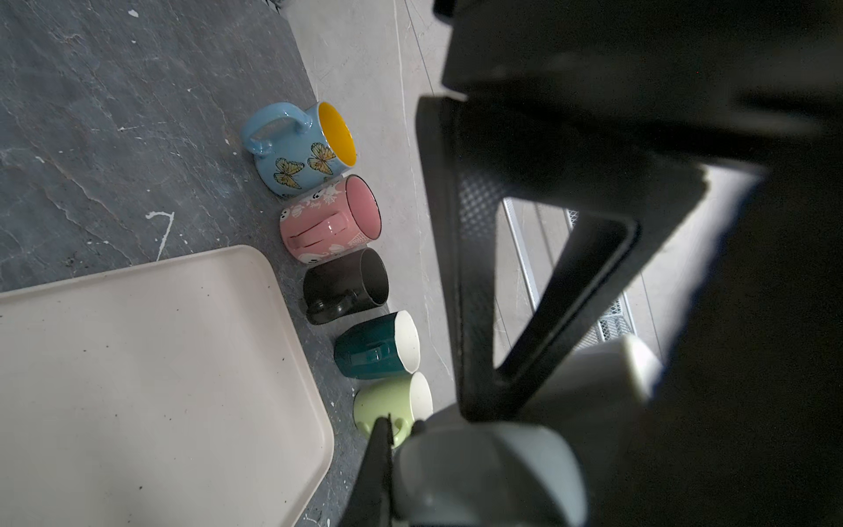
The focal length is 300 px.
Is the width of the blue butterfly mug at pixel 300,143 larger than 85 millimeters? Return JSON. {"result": true}
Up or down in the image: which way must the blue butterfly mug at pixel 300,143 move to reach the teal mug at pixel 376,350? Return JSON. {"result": "down"}
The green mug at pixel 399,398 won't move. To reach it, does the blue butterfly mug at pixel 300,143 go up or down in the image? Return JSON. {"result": "down"}
